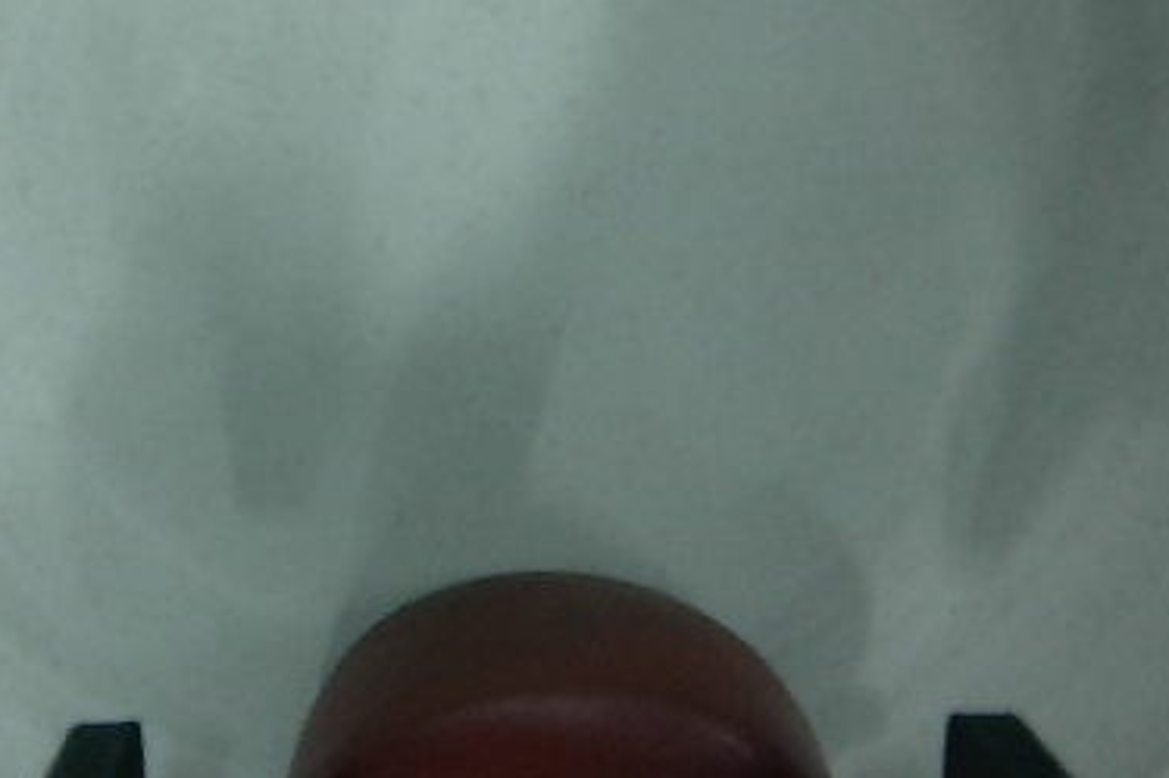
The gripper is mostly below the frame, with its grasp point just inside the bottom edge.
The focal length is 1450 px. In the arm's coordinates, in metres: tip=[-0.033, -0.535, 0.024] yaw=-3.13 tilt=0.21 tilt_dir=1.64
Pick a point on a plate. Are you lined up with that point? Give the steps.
Plate: at (217, 70)
Where the gripper would land: (536, 764)
Offset right in the image ≈ -0.034 m
Offset up in the image ≈ 0.074 m
Image right, in the arm's axes = (cos(yaw), sin(yaw)) = (cos(-3.13), sin(-3.13)) = (-1.000, -0.012)
Image up, in the arm's axes = (-sin(yaw), cos(yaw)) = (0.012, -1.000)
Move = offset right × image right + offset up × image up = -0.034 × (-1.000, -0.012) + 0.074 × (0.012, -1.000) = (0.035, -0.074) m
Target = tip + move = (-0.033, -0.535) + (0.035, -0.074) = (0.002, -0.609) m
Length of the move = √(0.035² + (-0.074)²) = 0.082 m
Lined up (within 0.02 m)? 0.082 ≥ 0.02, so no
